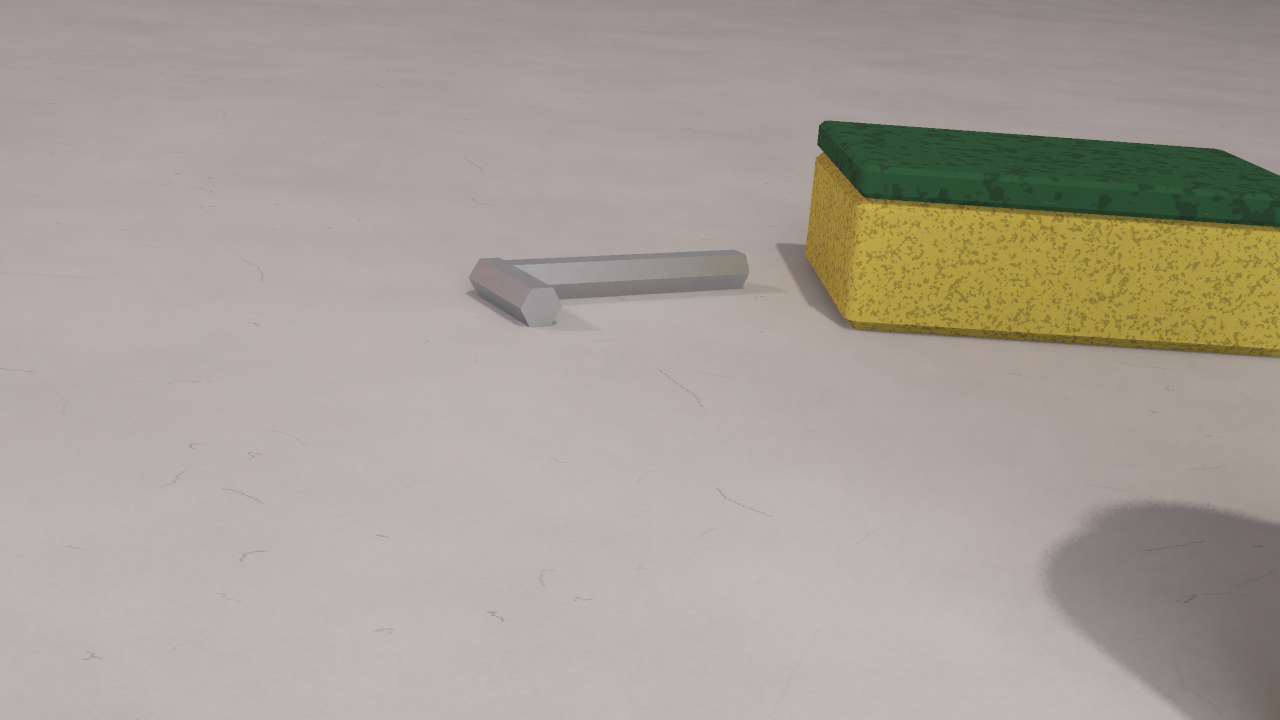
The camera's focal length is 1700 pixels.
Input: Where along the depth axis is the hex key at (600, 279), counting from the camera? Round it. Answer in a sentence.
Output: The image puts the hex key at (600, 279) at a depth of 32 cm.
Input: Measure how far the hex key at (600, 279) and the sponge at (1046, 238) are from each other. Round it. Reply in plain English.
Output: Straight-line distance, the hex key at (600, 279) to the sponge at (1046, 238): 8 cm.
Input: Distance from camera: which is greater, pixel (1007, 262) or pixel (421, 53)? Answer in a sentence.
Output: When pixel (1007, 262) and pixel (421, 53) are compared by camera distance, the farther is pixel (421, 53).
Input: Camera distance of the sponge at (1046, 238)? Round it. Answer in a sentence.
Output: Seen from the camera, the sponge at (1046, 238) lies at a depth of 31 cm.
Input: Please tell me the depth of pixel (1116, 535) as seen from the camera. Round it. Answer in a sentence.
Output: Pixel (1116, 535) appears at a camera distance of 22 cm.
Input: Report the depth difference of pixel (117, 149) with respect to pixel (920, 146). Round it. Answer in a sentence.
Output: The difference in camera distance, pixel (117, 149) minus pixel (920, 146), is 10 cm.
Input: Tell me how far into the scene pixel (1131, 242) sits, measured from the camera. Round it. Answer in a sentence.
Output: Pixel (1131, 242) sits 31 cm from the camera.
